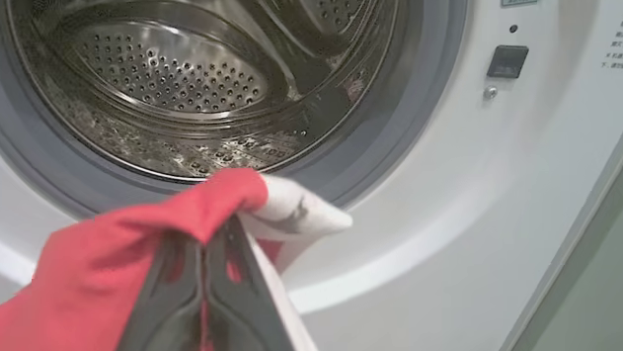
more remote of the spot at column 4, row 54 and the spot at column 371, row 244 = the spot at column 371, row 244
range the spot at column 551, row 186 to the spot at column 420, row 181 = 9.6cm
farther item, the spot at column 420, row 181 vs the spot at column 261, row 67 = the spot at column 261, row 67
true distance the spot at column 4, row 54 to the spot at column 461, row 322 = 45.7cm
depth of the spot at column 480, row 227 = 42.2cm
